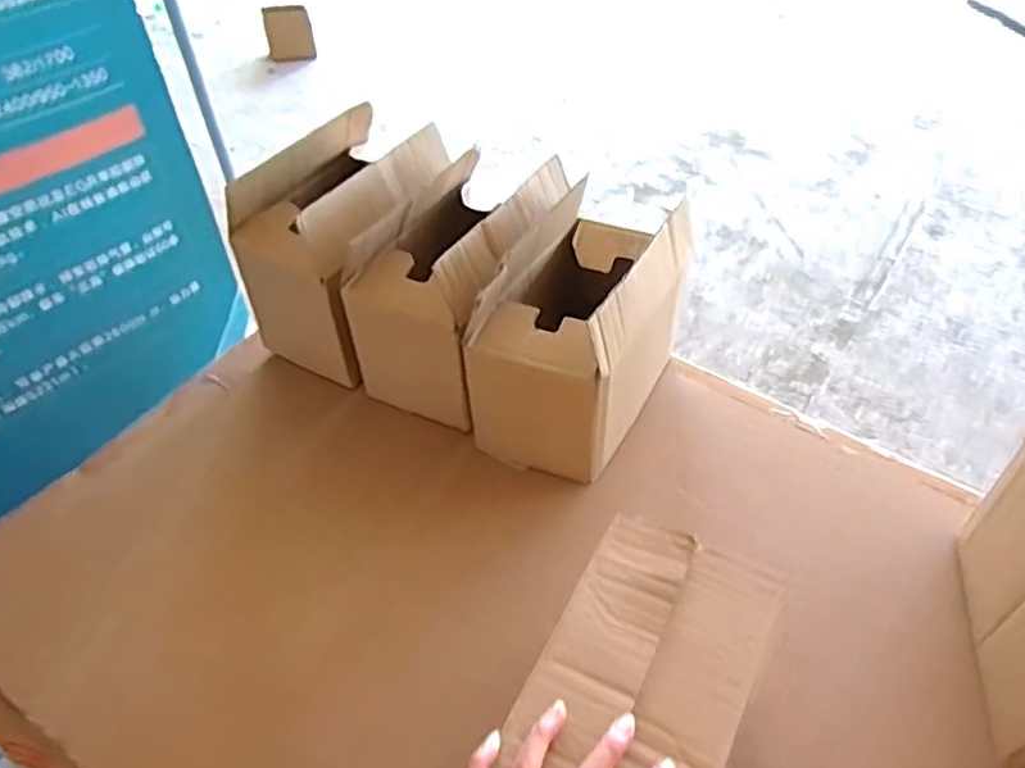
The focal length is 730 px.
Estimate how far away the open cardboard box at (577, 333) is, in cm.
74.7
